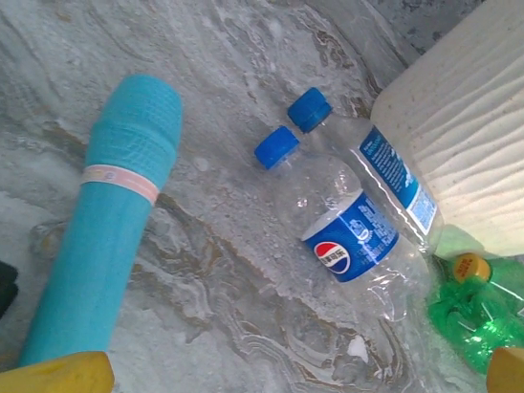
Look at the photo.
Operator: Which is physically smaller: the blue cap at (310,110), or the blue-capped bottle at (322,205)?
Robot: the blue cap
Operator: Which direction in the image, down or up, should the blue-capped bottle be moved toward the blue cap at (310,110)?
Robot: up
